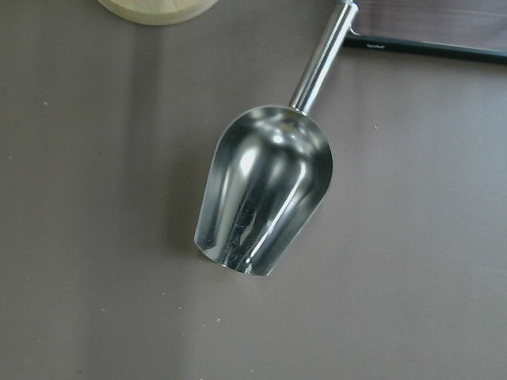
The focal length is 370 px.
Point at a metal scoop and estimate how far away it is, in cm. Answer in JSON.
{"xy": [272, 169], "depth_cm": 30.7}
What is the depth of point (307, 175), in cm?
30.6
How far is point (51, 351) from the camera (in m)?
0.32
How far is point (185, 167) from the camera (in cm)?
33.4
